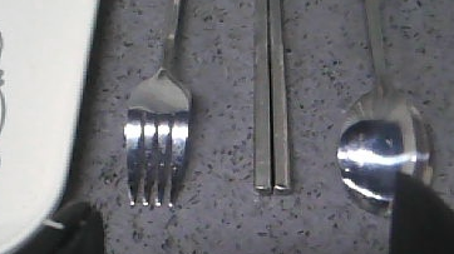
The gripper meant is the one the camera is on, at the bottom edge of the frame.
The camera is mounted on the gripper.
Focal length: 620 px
remaining end effector advance to the thin shiny fork seen at <158, 110>? Answer in a sentence.
Answer:
It's 5 in.
Left or right: where is the thin shiny fork seen at <158, 110> relative to the jaws? Tell me briefly.
Answer:
From what I can see, left.
